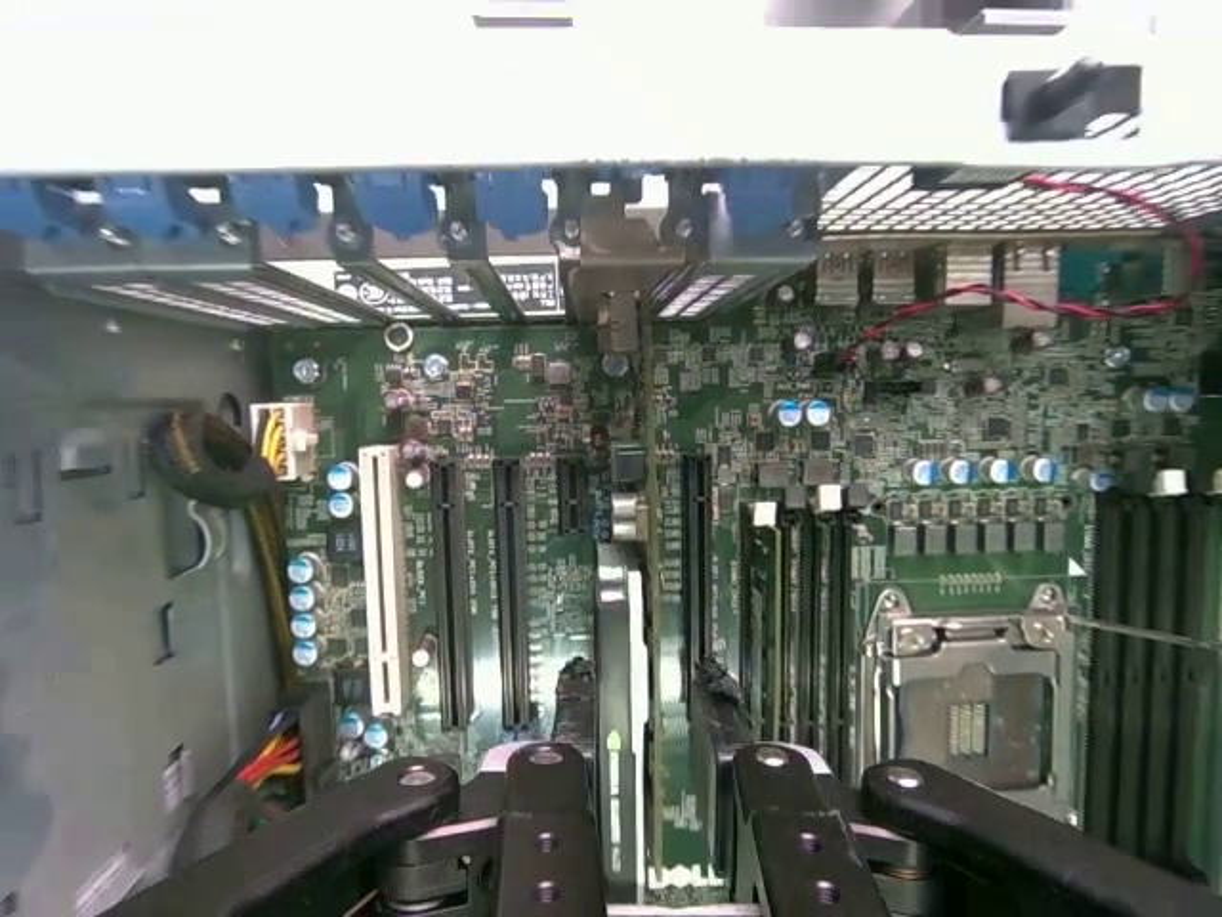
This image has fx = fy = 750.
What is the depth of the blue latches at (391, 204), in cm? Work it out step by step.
Real size ≈ 1.2 cm
Edge pixels: (360, 206), (435, 203)
Apparent size = √((435 - 360)² + (206 - 203)²) = 75 px
Distance = focal length · real size / apparent size = 750 · 1.2 / 75 = 12.0 cm
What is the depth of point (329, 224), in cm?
13.4
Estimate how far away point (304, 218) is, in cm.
12.8
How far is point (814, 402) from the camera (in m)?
0.243
